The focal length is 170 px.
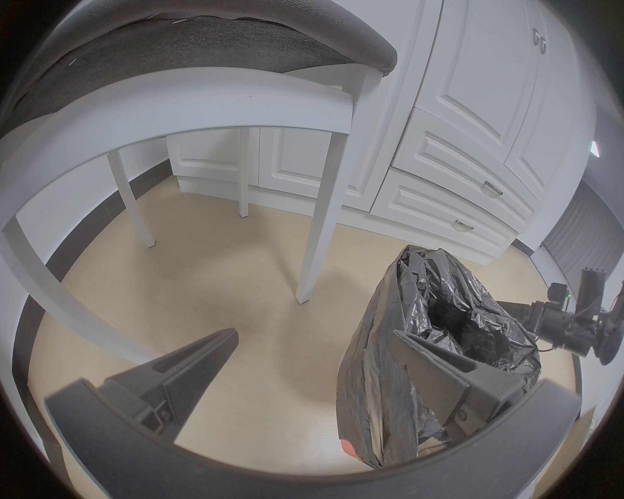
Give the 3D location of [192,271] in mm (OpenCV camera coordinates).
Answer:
(-314, 55, 383)

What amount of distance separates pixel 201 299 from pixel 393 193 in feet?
2.071

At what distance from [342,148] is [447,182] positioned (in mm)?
504

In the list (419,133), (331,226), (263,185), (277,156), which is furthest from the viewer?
(263,185)

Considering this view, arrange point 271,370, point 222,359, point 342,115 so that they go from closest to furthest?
point 222,359 → point 342,115 → point 271,370

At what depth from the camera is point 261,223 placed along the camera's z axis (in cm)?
56.2

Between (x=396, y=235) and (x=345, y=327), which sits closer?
(x=345, y=327)

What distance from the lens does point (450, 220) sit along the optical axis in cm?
53.0

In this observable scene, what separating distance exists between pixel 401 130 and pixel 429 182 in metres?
0.191

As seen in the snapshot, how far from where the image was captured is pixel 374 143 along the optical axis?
1.349 ft

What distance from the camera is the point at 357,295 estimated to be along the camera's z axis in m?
0.432

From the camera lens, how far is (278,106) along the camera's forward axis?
0.092 meters

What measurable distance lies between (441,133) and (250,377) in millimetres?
746

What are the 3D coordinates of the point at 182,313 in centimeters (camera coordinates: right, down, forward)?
(-29.1, 14.1, 30.6)

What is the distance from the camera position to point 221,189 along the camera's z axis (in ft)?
1.947

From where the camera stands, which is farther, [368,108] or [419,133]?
[419,133]

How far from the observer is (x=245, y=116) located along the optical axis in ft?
0.279

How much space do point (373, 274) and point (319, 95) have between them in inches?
18.61

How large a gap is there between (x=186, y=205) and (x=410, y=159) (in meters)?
0.800

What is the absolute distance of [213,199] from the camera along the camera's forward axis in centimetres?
60.9

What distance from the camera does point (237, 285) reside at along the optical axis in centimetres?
38.6

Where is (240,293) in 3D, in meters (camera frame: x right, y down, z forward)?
(-0.169, 0.102, 0.375)
